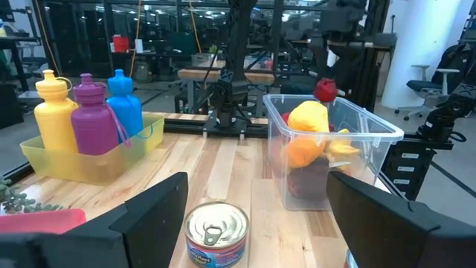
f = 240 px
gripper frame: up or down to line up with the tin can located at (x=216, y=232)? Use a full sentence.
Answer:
For pointing at the tin can located at (x=216, y=232), the required vertical shift in the gripper's frame is down.
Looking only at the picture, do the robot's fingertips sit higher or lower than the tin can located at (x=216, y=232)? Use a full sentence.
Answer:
In the picture, the robot's fingertips appear higher than the tin can located at (x=216, y=232).
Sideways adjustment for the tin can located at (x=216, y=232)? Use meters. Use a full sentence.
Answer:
The sideways correction needed to align the end effector with the tin can located at (x=216, y=232) is 0.041 meters to the left.
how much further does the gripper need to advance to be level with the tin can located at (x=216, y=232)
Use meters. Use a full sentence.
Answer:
The gripper's remaining advance to be level with the tin can located at (x=216, y=232) is 0.152 meters.
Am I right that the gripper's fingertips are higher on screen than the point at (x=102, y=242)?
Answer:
Yes.
